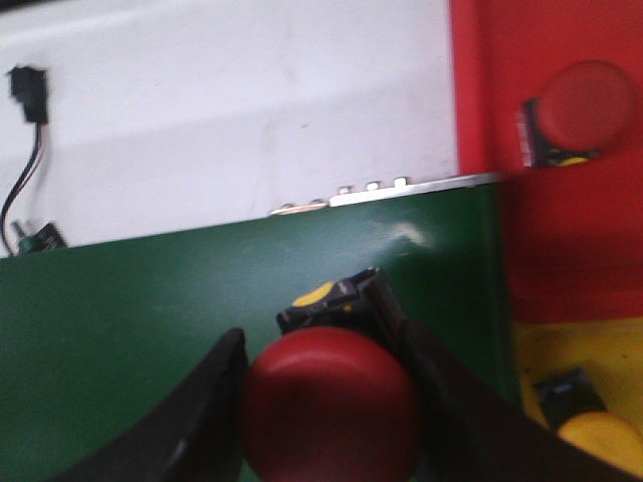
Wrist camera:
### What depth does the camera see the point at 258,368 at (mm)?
95 millimeters

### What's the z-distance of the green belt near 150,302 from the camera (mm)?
264 millimeters

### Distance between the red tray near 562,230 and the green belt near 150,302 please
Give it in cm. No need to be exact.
23 centimeters

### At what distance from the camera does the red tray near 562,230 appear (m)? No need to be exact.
0.28 meters

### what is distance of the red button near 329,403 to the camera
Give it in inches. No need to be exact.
4 inches

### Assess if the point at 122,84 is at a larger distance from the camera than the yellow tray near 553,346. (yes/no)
Yes

